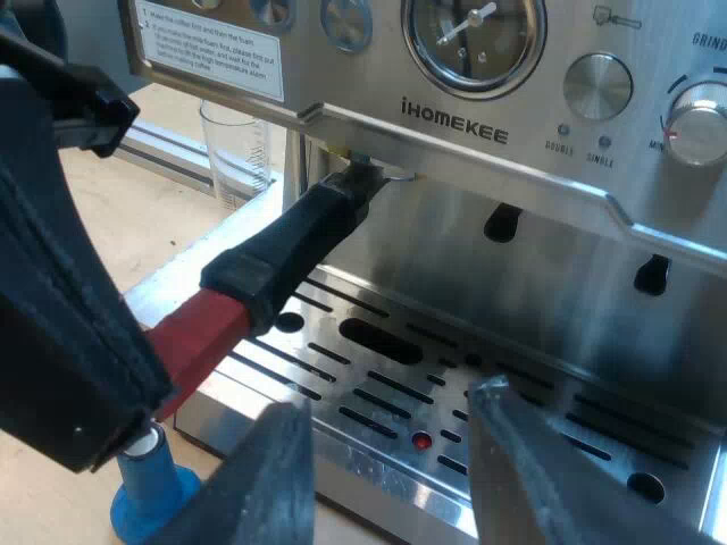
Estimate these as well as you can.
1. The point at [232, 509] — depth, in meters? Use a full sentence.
In camera coordinates, the point at [232, 509] has a depth of 0.087 m.
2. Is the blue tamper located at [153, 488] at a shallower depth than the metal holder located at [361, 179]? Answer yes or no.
no
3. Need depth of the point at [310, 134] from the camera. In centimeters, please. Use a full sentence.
Measured from the camera, the point at [310, 134] is 27.0 cm away.
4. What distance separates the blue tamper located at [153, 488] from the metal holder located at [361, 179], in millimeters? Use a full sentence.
The distance of the blue tamper located at [153, 488] from the metal holder located at [361, 179] is about 190 mm.
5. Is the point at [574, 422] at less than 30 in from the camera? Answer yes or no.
yes
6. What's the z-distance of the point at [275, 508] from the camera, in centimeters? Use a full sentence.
The point at [275, 508] appears at a camera distance of 10.0 cm.
